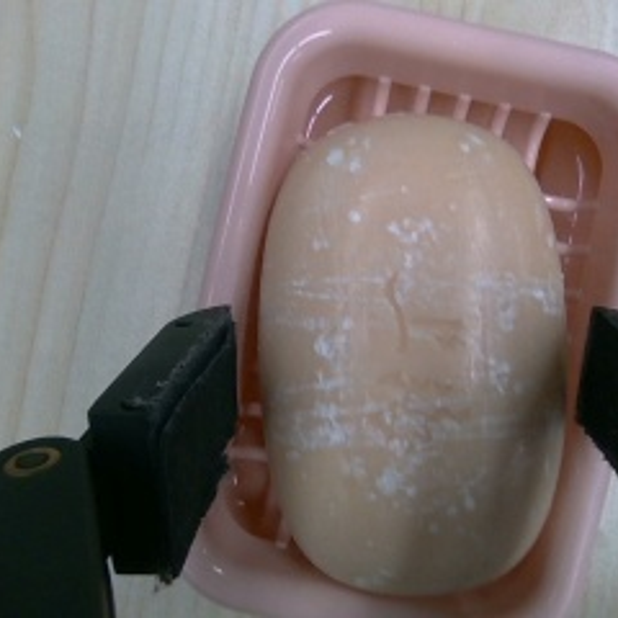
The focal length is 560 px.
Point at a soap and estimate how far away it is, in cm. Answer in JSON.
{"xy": [410, 289], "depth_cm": 7.9}
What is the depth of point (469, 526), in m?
0.081
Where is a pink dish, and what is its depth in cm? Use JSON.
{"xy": [361, 60], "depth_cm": 11.5}
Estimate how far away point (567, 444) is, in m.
0.099
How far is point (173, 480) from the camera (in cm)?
6.9
